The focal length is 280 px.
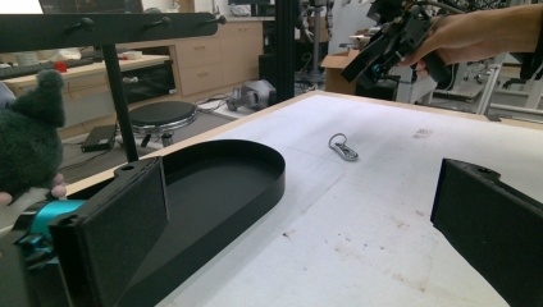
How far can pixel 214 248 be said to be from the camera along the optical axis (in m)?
0.237

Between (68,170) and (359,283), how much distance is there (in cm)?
207.2

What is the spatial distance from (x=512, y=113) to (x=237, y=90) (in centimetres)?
266.2

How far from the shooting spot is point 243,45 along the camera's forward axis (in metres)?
3.427

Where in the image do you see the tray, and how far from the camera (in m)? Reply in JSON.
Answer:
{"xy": [218, 186], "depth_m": 0.342}

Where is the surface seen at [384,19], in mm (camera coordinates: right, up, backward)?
(166, 193, -401)

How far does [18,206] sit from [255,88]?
2388mm

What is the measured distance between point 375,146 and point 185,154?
294 millimetres

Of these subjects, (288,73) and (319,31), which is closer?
(288,73)

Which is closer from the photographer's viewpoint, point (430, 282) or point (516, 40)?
point (430, 282)

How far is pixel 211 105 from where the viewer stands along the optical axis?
115.99 inches

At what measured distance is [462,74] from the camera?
10.331ft

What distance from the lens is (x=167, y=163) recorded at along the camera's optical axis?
0.358 meters

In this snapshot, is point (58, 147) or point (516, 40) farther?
point (516, 40)

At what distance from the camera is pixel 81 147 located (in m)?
1.993

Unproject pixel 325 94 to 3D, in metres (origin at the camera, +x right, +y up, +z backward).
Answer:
(0.157, 0.166, -0.788)

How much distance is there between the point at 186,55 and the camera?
290.7 cm

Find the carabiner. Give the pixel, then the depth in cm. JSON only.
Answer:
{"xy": [345, 147], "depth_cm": 42.4}

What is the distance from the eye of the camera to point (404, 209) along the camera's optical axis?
297 millimetres
